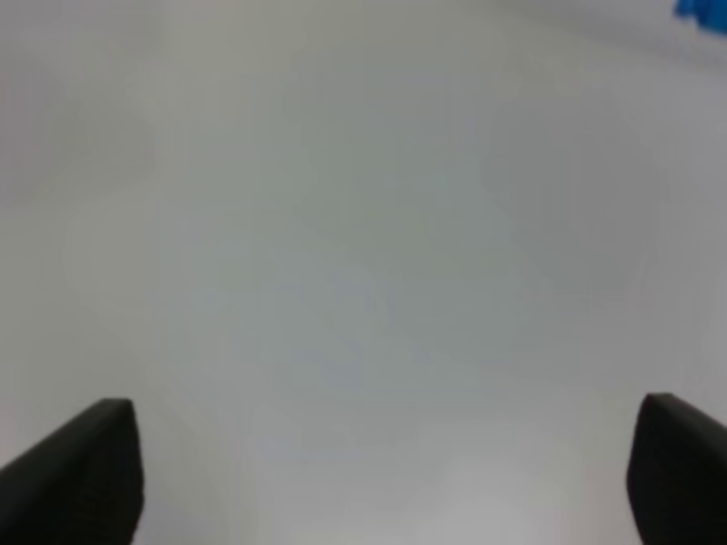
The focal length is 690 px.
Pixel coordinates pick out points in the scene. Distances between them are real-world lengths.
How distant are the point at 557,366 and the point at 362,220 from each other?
0.093 meters

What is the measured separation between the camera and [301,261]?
25.8 cm

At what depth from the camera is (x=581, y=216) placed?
10.67 inches

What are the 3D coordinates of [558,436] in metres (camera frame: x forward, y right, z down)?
(0.265, 0.075, 0.064)

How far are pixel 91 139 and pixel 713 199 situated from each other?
0.788ft

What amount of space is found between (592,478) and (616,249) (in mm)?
89

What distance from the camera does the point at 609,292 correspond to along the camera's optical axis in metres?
0.270

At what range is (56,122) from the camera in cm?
25.5

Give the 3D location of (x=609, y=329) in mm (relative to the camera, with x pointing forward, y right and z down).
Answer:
(269, 96, 24)

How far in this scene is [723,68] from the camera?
0.901 ft

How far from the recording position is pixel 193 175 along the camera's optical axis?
0.846 feet

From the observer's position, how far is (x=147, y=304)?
252 millimetres

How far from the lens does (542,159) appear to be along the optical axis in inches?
10.68

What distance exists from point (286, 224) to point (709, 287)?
167mm
